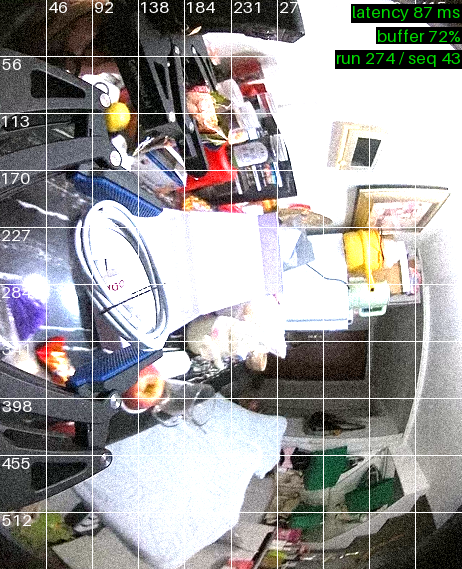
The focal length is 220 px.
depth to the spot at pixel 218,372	0.656 m
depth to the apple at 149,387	0.283 m
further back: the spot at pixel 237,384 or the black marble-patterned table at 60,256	the spot at pixel 237,384
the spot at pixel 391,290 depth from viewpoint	0.992 m
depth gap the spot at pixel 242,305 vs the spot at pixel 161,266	0.155 m
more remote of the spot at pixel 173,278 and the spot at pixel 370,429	the spot at pixel 370,429
